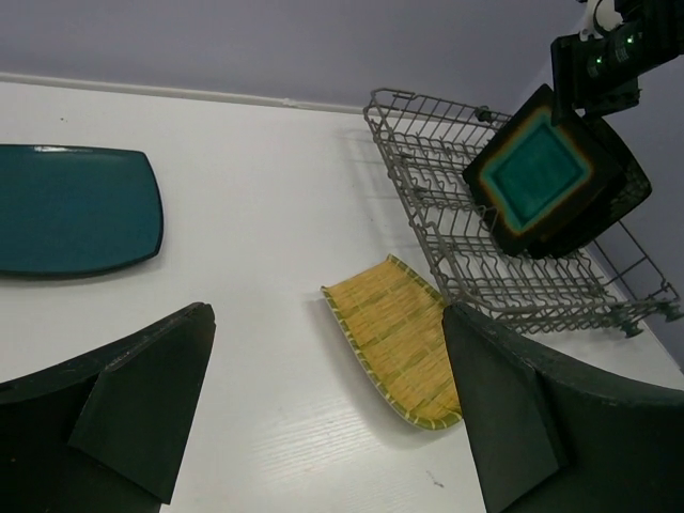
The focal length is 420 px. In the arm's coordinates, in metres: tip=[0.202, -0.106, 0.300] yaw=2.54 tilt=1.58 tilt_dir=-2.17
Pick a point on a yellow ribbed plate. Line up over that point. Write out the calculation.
Yellow ribbed plate: at (386, 309)
Where the gripper would land: (227, 482)
Gap right in the picture ≈ 0.159 m
Gap up in the picture ≈ 0.205 m
Picture right, in the arm's axes = (cos(yaw), sin(yaw)) = (cos(2.54), sin(2.54)) = (-0.824, 0.566)
Picture up, in the arm's axes = (-sin(yaw), cos(yaw)) = (-0.566, -0.824)
Move = gap right · picture right + gap up · picture up = 0.159 · (-0.824, 0.566) + 0.205 · (-0.566, -0.824) = (-0.247, -0.079) m
Target = tip + move = (0.202, -0.106) + (-0.247, -0.079) = (-0.045, -0.185) m
Distance to move = √((-0.247)² + (-0.079)²) = 0.259 m
Lined up before the move (within 0.02 m)? 0.259 ≥ 0.02, so no
